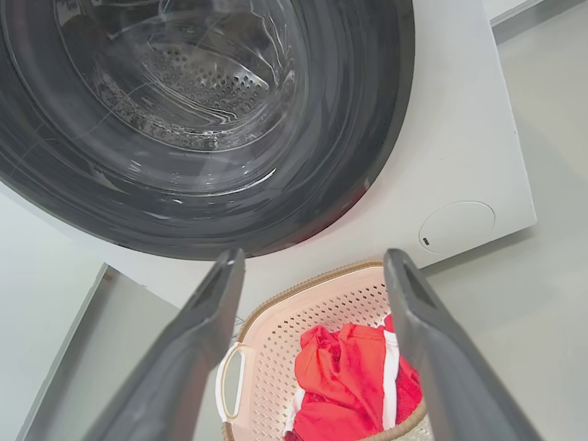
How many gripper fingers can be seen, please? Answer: Two fingers
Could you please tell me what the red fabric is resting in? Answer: The pink perforated basket
Depth of pixel [415, 55] from the viewer? A rough figure will do. Reply in plain English. Answer: Pixel [415, 55] is at a depth of 348 mm.
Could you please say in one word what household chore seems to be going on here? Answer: Laundry
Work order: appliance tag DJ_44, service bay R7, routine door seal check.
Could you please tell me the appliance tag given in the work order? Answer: DJ_44
How much further away from here is pixel [475, 289] than pixel [329, 114]? A rough figure will do. Reply in plain English. Answer: The difference in camera distance, pixel [475, 289] minus pixel [329, 114], is 125 mm.
closer one? pixel [17, 148] / the laundry basket at [279, 354]
Reply in plain English. Answer: Comparing how far pixel [17, 148] and the laundry basket at [279, 354] are from the camera, the nearer is pixel [17, 148].
For this image, is pixel [120, 42] less than 200 mm away from the camera? (yes/no) Answer: No
